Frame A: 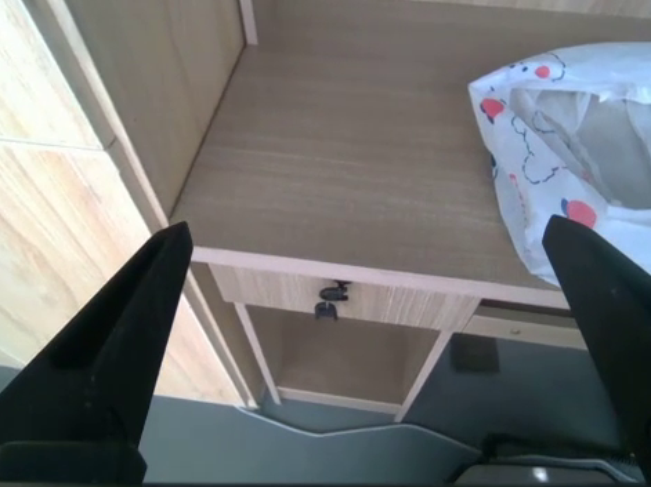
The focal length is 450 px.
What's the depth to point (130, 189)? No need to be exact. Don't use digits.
thirty-eight centimetres
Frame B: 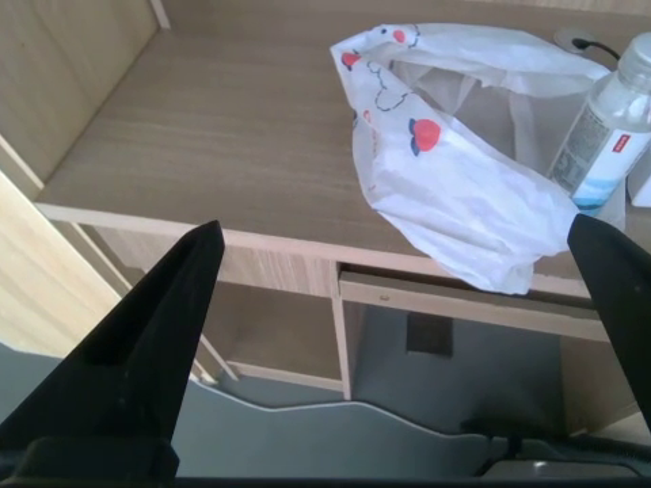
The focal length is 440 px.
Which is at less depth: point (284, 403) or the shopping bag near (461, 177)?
the shopping bag near (461, 177)
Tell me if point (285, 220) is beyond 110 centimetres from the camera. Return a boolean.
false
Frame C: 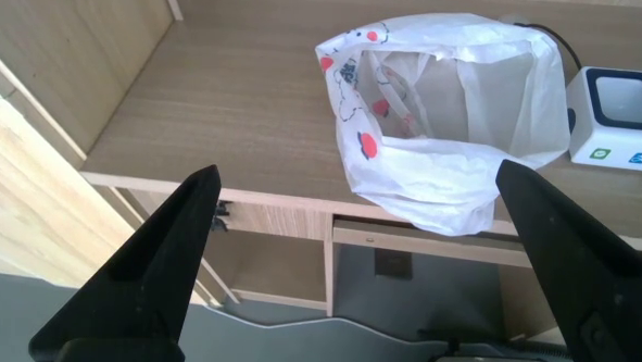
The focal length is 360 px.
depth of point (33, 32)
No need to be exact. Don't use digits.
thirty-seven centimetres
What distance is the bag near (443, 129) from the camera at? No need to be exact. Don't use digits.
forty-eight centimetres
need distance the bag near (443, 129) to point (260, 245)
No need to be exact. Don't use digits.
sixty-seven centimetres
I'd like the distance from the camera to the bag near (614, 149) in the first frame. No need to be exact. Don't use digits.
fifty centimetres
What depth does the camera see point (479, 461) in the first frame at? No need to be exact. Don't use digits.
ninety-six centimetres
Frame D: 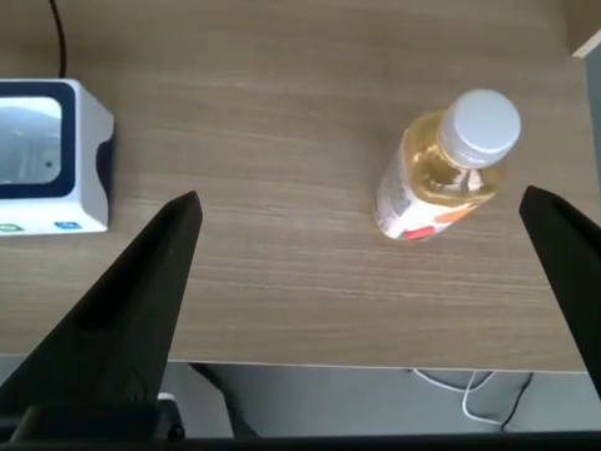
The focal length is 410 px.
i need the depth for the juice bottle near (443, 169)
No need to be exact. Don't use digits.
twenty-three centimetres
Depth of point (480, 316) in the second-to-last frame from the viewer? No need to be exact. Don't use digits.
one hundred centimetres
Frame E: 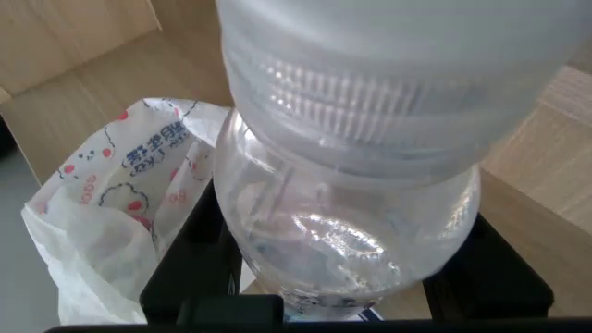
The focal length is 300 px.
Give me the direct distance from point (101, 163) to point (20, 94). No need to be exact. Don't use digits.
thirty-five centimetres
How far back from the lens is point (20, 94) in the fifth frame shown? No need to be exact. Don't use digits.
fifty-six centimetres
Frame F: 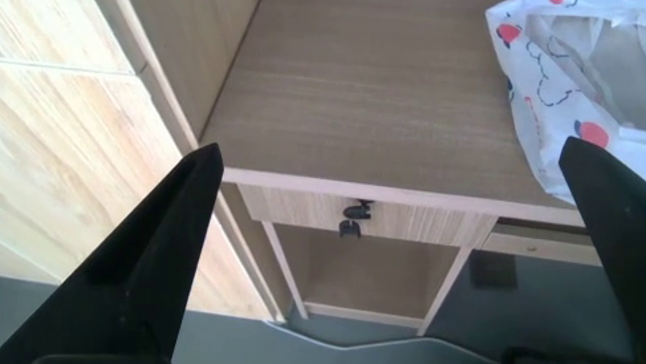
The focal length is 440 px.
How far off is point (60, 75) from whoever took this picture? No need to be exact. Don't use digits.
thirty-seven centimetres
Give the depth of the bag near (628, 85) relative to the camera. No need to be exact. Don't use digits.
forty-seven centimetres
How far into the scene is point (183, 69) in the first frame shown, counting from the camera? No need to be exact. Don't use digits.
forty-four centimetres
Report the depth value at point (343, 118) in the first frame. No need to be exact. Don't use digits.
fifty-three centimetres
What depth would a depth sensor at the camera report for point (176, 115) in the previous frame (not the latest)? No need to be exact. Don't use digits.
forty-three centimetres
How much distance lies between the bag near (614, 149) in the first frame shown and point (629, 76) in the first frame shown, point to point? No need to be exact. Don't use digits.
eight centimetres
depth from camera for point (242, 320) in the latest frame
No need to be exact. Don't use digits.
one hundred five centimetres
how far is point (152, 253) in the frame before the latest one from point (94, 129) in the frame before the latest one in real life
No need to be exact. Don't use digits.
twenty-seven centimetres
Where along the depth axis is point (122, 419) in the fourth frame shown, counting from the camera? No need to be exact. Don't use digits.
six centimetres
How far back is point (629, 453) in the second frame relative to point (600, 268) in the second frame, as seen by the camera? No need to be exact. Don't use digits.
seventy-seven centimetres
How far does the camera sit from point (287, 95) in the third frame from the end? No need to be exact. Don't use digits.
forty centimetres
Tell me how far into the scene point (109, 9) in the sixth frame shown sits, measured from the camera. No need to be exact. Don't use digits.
thirty-one centimetres
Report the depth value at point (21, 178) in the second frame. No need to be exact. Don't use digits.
forty-eight centimetres
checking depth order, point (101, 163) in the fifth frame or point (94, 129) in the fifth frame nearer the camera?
point (101, 163) in the fifth frame
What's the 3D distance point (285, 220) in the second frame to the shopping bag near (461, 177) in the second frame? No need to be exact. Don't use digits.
eighteen centimetres
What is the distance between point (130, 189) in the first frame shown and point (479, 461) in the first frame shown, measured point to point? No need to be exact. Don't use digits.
ninety-two centimetres
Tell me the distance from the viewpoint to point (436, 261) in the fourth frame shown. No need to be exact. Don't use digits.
thirty-seven centimetres
